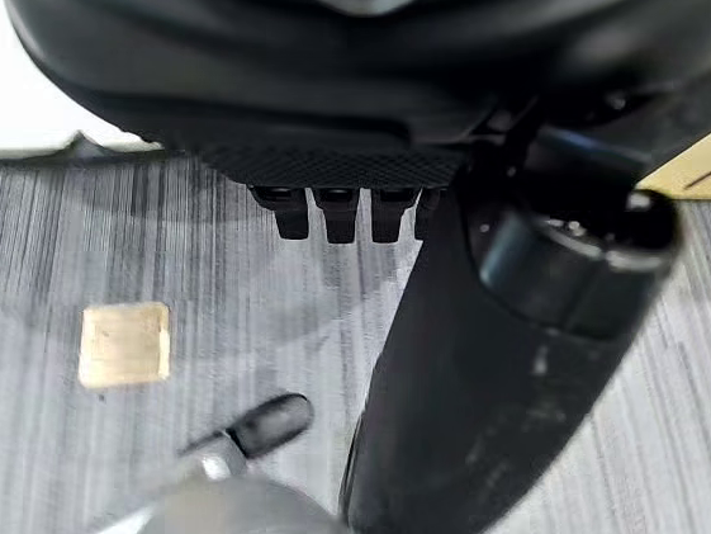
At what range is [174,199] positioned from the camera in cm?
67.8

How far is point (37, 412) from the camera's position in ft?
1.845

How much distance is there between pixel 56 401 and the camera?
57.0cm

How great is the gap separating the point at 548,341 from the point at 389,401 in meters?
0.031

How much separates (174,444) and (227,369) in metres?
0.128

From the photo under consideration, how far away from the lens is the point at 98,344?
1.959 feet

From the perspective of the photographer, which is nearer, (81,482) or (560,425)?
(560,425)

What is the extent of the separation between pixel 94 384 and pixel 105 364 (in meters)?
0.032

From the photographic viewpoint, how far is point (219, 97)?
5.3cm

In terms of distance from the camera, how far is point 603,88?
1.81 inches

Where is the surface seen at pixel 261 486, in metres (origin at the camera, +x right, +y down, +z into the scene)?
(-0.047, 0.110, 0.187)

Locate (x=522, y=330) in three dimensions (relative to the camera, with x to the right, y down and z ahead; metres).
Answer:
(0.021, 0.008, 0.046)

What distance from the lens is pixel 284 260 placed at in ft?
2.185

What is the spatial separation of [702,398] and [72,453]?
1.044 meters

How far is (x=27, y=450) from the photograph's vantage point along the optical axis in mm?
546

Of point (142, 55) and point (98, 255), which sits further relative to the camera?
point (98, 255)

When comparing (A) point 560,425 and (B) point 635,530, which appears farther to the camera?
(B) point 635,530
